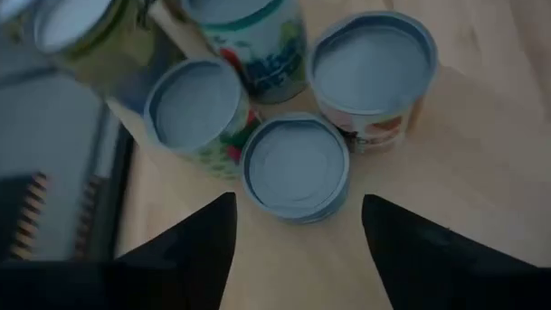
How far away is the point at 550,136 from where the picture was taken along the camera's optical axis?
0.523 feet

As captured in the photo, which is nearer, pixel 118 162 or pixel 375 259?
pixel 375 259

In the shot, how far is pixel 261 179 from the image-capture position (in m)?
0.171

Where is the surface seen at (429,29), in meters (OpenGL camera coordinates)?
(0.195, 0.160, -0.368)

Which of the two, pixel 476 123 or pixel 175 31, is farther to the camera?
pixel 175 31

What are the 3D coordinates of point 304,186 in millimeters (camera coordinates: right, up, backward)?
(16, -18, -162)

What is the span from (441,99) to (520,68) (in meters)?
0.221

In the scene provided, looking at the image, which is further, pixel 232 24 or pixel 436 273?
pixel 232 24

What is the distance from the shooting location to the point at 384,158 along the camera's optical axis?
0.595ft

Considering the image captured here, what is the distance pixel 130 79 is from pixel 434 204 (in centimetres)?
20.3

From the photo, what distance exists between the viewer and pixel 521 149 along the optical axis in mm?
161

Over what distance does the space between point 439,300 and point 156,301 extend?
0.198 ft

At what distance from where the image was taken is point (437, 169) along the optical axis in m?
0.170

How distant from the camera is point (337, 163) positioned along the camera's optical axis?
0.159 meters

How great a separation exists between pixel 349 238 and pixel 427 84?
9.3 centimetres

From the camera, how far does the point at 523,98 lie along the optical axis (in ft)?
1.004

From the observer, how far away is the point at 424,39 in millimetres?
145
